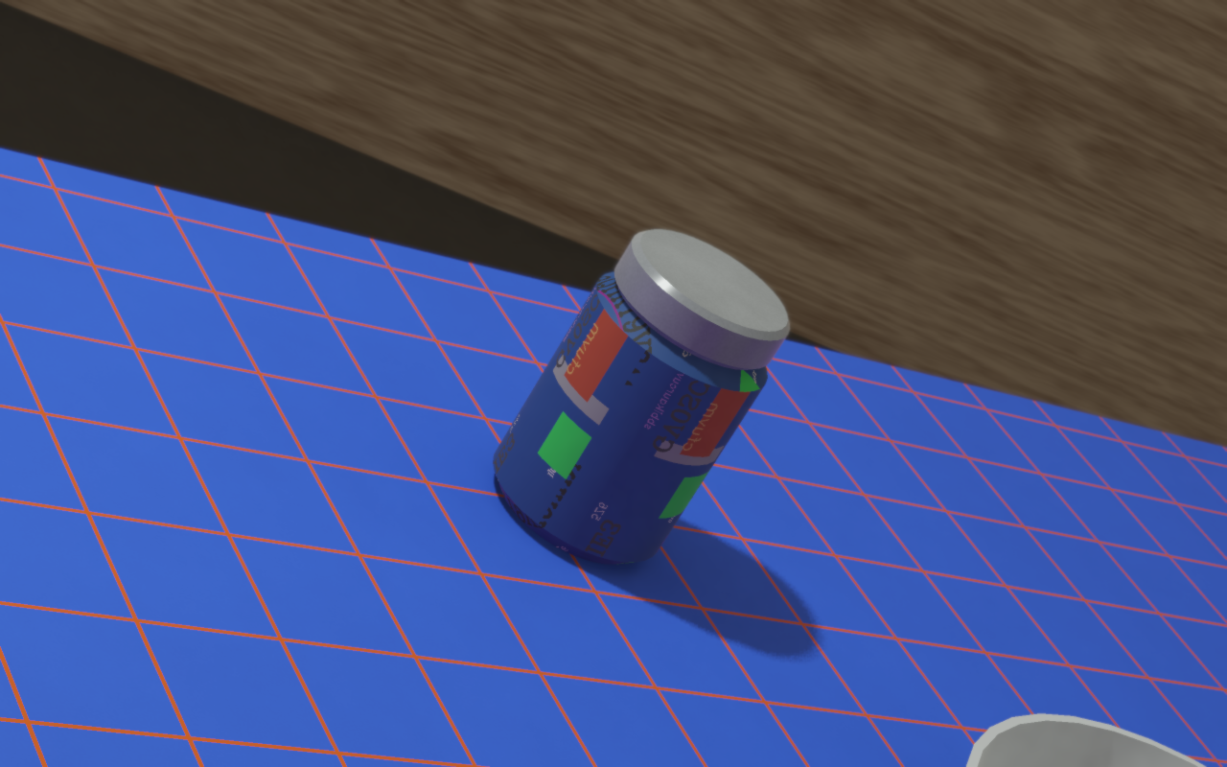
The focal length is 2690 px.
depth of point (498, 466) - 85.5 centimeters
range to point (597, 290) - 83.4 centimeters
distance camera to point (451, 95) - 354.3 centimeters
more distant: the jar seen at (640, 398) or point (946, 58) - point (946, 58)
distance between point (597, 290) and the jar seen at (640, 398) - 3.8 centimeters
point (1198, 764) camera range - 82.9 centimeters
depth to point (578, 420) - 83.0 centimeters
